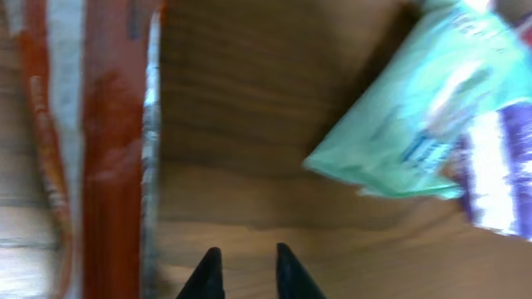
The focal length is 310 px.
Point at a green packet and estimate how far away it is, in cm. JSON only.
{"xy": [461, 70], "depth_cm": 15.7}
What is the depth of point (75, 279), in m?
0.111
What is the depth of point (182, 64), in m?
0.128
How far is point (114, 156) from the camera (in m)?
0.110
